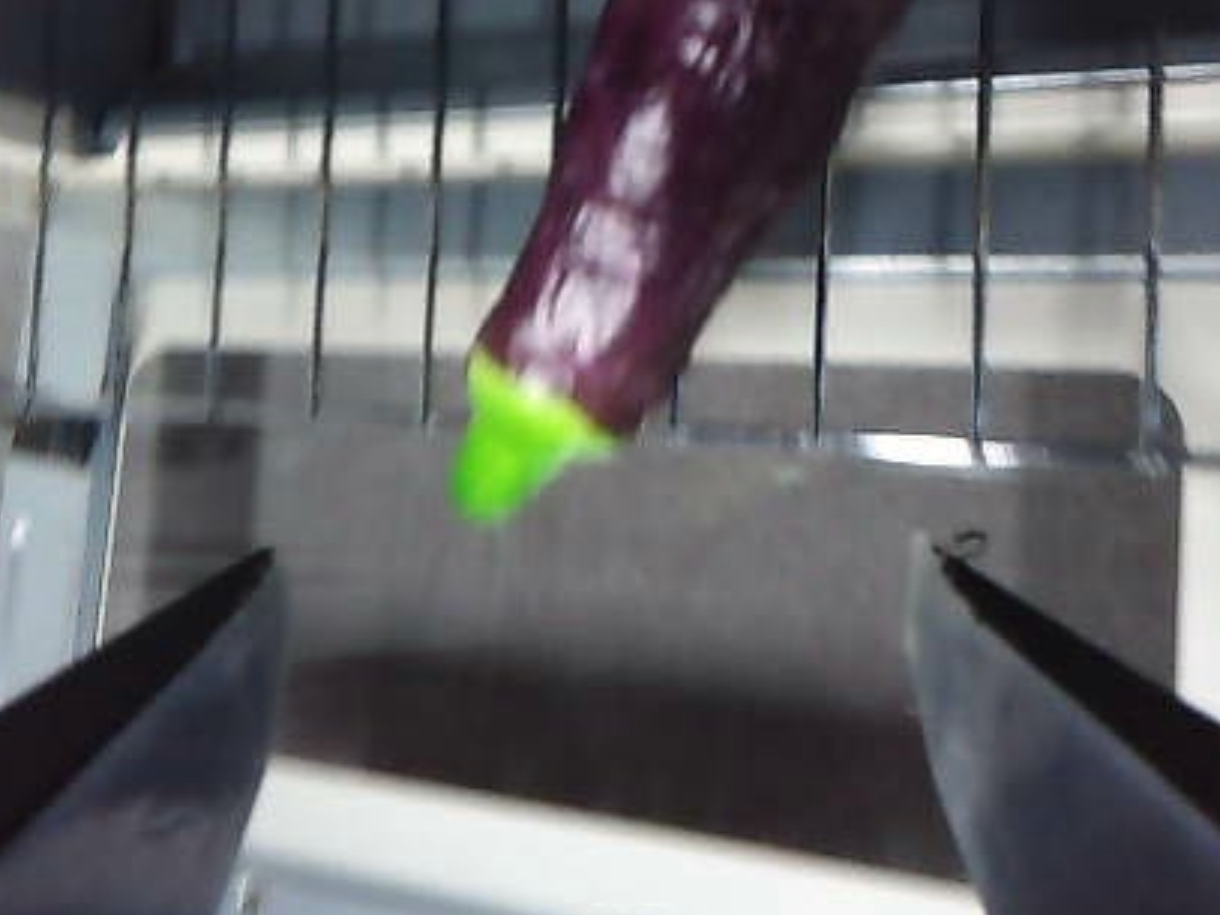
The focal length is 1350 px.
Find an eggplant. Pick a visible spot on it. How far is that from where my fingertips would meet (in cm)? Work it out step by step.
Where the fingertips would meet: pixel (622, 647), depth ~ 12.3 cm
Eggplant: pixel (753, 58), depth ~ 16.9 cm
Forward = object depth - fingertip depth = 16.9 - 12.3 = 4.6 cm
Right of the fingertips ~ 1.7 cm
Down from the fingertips ~ -6.3 cm
Total distance = sqrt(forward**2 + right**2 + down**2) = sqrt(4.6**2 + 1.7**2 + (-6.3)**2) = 8.0 cm
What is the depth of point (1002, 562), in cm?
26.2
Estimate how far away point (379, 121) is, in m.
0.274
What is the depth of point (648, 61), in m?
0.173
